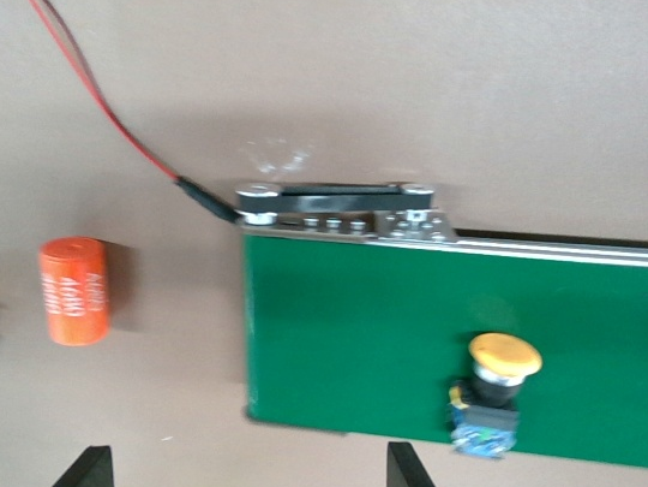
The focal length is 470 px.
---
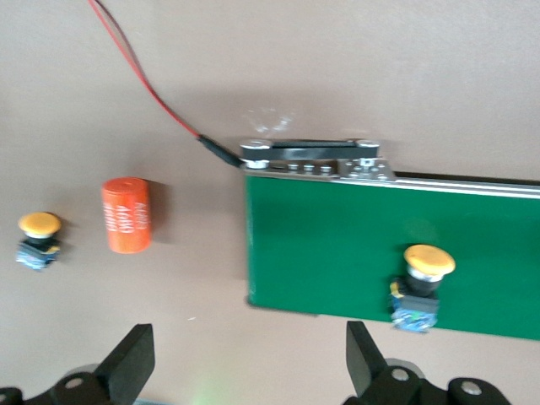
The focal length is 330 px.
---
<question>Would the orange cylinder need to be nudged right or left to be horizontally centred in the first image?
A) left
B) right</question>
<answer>B)</answer>
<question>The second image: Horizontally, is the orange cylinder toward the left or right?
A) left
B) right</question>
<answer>A)</answer>
